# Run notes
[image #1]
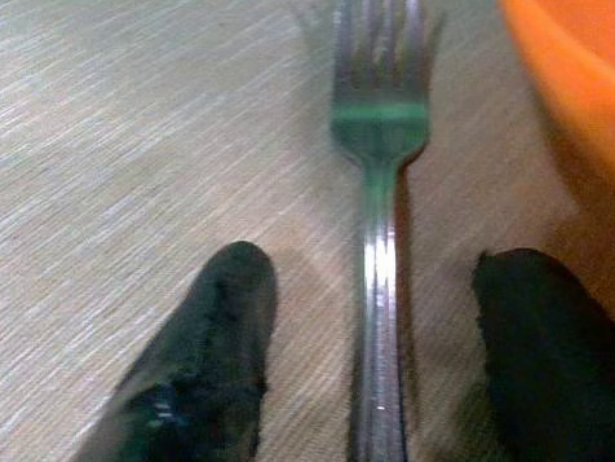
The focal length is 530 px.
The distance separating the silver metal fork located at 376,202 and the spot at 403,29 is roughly 56 mm.
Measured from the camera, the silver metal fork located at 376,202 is 111 mm away.
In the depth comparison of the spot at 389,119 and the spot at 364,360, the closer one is the spot at 364,360.
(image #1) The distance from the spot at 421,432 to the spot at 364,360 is 15 mm.
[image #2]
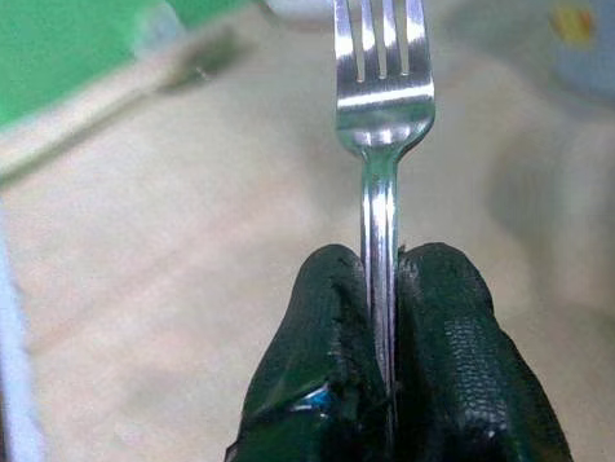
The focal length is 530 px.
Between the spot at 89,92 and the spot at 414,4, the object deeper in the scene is the spot at 89,92.
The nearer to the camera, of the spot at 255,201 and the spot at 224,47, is the spot at 255,201.
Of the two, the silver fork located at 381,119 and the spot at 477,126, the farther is the spot at 477,126.
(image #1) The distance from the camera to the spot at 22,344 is 107 mm.
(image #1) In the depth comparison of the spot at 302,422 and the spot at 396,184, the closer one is the spot at 302,422.
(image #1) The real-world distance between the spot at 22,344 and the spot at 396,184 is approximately 83 mm.
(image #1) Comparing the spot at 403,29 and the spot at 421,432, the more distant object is the spot at 403,29.
